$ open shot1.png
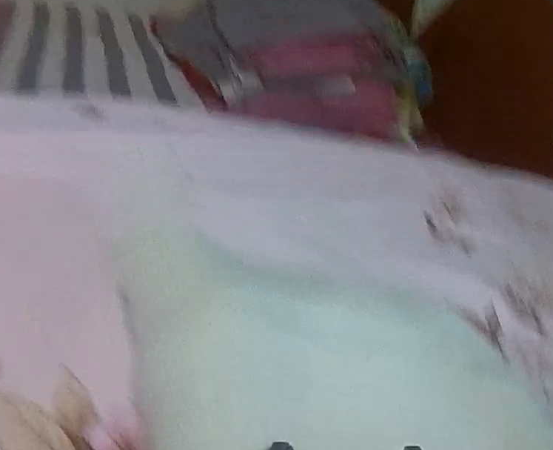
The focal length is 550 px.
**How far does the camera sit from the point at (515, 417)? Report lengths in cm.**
27 cm

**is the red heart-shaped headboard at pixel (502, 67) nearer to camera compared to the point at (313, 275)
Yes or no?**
No

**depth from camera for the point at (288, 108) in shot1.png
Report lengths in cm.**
120 cm

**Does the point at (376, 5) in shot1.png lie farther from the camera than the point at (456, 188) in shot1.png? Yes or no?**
Yes

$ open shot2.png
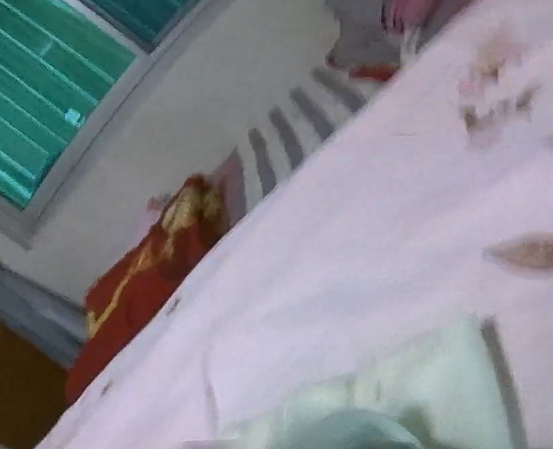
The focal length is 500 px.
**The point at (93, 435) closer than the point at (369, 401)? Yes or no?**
No

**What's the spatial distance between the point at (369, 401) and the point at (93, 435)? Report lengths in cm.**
30 cm

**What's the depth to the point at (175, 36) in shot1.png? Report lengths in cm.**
145 cm

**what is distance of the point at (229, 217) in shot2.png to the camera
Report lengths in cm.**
129 cm

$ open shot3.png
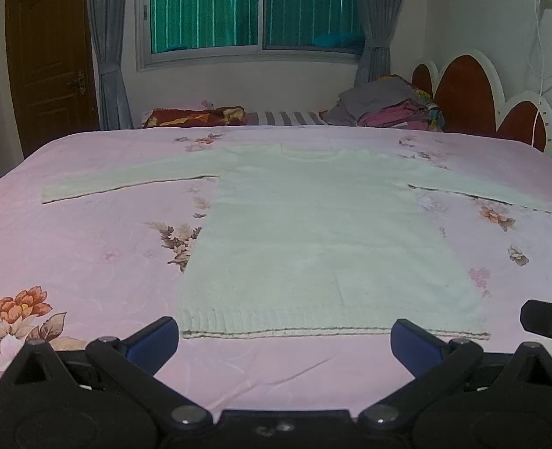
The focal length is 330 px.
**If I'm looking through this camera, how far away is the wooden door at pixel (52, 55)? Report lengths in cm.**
169 cm

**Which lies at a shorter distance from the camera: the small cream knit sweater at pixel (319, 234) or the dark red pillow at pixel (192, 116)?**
The small cream knit sweater

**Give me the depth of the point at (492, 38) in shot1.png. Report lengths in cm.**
130 cm

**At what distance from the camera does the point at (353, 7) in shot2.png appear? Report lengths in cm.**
125 cm

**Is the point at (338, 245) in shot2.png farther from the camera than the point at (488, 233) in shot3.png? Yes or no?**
No

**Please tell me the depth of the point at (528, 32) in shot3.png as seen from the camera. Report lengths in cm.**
94 cm

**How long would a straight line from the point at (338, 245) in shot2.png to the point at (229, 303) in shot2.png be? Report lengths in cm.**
9 cm

